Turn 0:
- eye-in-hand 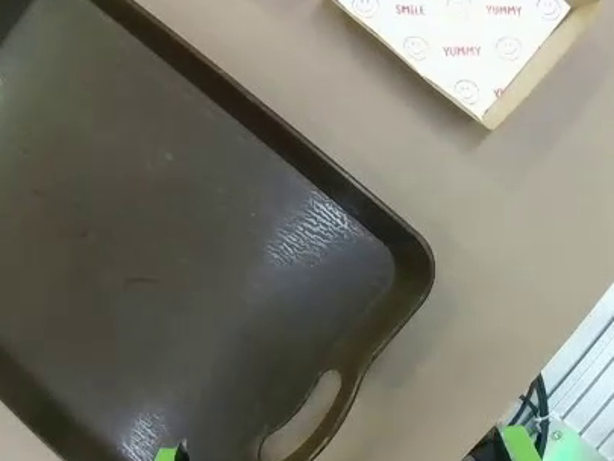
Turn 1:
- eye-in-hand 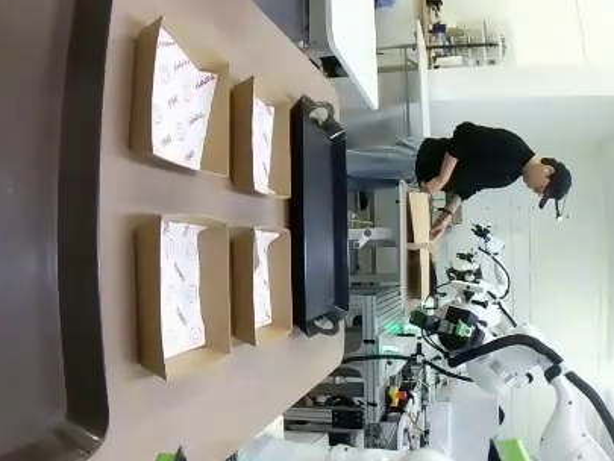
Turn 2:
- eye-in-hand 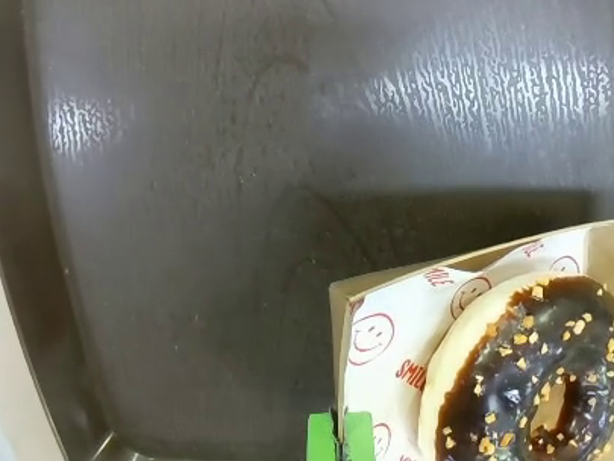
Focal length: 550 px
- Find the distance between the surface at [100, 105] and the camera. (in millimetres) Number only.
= 216
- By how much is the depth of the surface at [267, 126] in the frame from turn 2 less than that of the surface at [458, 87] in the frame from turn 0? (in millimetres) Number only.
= 137
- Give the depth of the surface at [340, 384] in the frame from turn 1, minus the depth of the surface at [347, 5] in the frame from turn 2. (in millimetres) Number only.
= 2507
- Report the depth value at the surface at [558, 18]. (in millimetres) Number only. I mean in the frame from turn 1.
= 4479
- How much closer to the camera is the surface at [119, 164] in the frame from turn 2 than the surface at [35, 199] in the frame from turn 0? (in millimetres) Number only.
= 146
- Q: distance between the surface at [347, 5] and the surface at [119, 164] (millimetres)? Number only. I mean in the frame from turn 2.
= 113
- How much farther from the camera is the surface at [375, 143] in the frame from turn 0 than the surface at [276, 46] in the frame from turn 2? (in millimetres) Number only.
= 152
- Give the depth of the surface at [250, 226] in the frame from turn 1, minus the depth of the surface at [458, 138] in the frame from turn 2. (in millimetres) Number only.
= 504
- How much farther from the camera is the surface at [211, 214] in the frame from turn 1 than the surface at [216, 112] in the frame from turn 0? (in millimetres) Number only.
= 251
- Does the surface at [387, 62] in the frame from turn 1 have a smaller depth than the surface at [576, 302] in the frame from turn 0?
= no
